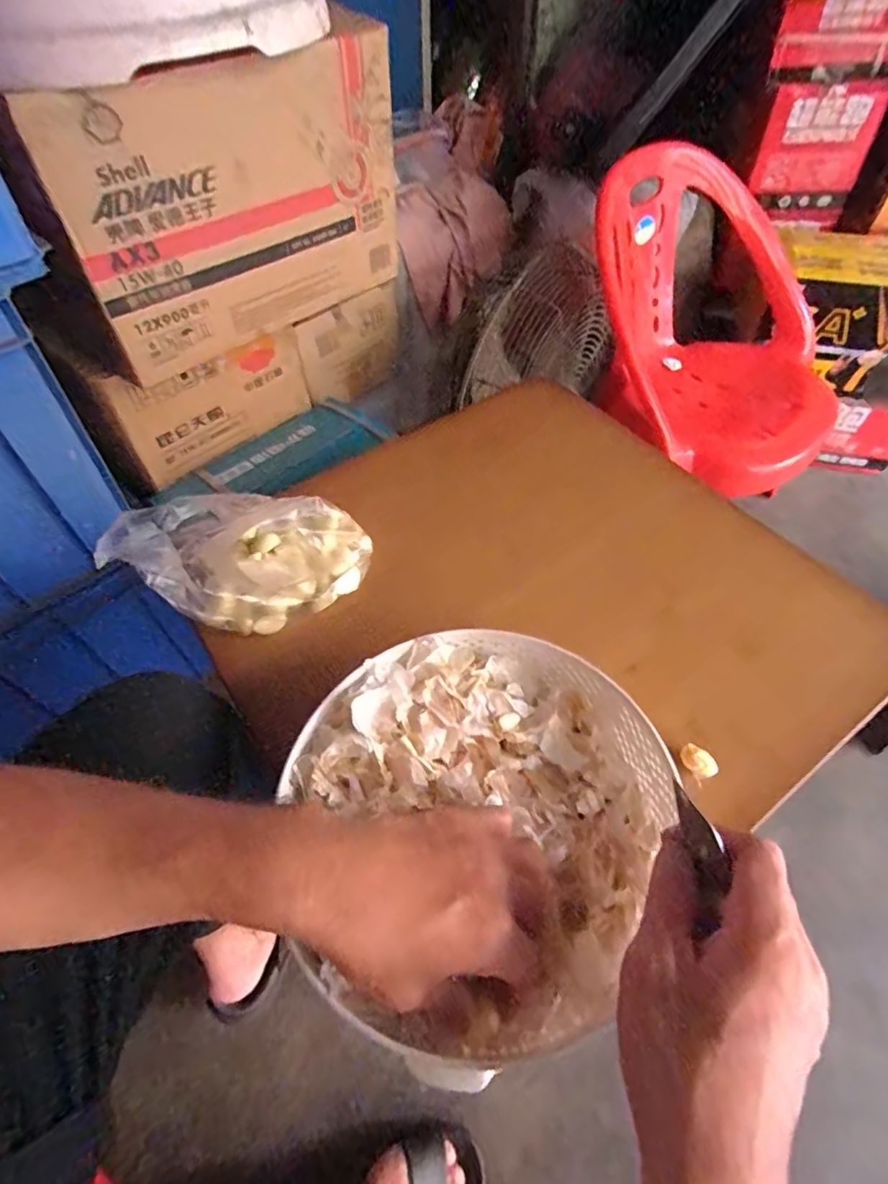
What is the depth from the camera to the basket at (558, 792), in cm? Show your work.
Edges: (472, 628), (472, 1095)
Real span parallel to the image plane ≈ 28.7 cm
Span in pixels = 1095 - 628 = 467 px
Focal length ≈ 570 px
Distance from the camera = focal length × real span / span in pixels = 570 × 28.7 / 467 = 35.0 cm
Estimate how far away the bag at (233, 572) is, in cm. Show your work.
Edges: (94, 555), (369, 567)
Real span parallel to the image plane ≈ 22.8 cm
Span in pixels = √((369 - 94)² + (567 - 555)²) = 275 px
Distance from the camera = focal length × real span / span in pixels = 570 × 22.8 / 275 = 47.3 cm
